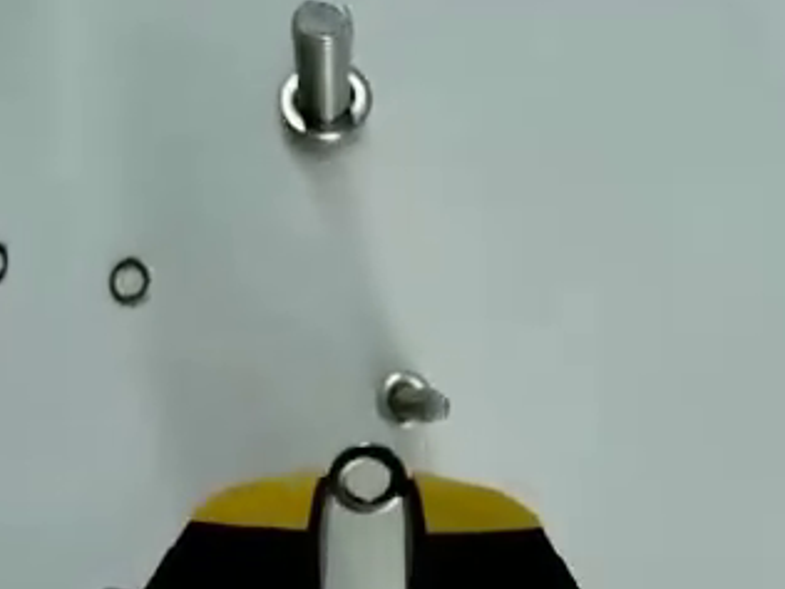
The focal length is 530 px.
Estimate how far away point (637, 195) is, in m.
0.213
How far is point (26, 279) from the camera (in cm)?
19.8
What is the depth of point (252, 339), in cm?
19.4
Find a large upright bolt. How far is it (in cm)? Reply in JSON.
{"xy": [326, 73], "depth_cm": 16.9}
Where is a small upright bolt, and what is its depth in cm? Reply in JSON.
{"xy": [411, 398], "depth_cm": 18.5}
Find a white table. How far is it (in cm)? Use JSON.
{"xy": [647, 88], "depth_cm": 22.9}
